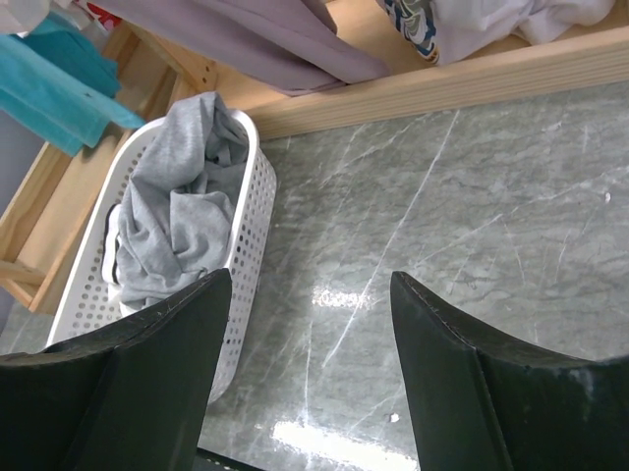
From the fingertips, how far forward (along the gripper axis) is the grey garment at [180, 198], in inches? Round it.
8 inches more.
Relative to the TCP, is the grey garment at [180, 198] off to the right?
No.
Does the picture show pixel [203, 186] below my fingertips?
No.
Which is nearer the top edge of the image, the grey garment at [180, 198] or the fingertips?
The grey garment at [180, 198] is closer to the top edge than the fingertips.
